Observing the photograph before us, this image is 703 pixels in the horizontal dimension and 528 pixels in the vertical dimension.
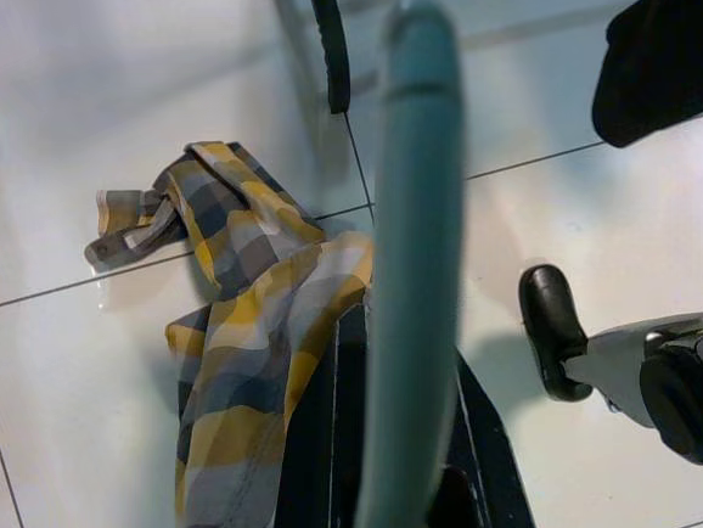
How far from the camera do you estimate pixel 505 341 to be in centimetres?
68.6

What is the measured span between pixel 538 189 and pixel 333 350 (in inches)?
26.03

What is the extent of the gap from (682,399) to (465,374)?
356 millimetres

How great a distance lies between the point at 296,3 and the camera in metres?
0.657

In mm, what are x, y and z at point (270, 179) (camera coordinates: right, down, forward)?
(-93, -96, 556)

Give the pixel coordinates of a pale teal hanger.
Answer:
[410,269]

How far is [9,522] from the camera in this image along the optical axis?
2.106 ft

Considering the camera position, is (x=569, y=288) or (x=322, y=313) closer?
(x=322, y=313)

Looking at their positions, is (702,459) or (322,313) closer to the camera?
(322,313)

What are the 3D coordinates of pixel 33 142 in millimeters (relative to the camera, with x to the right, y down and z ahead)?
(-420, -160, 639)

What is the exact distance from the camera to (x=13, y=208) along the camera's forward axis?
63.9 cm

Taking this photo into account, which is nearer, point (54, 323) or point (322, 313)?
point (322, 313)

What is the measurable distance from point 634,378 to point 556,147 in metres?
0.366

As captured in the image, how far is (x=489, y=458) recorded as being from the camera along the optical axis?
0.070 meters

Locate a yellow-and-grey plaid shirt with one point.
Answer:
(241, 331)

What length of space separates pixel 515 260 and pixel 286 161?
34.3 centimetres

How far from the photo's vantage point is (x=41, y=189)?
0.641 m

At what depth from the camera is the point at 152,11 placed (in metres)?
0.646

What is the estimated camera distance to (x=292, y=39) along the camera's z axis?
2.155 ft
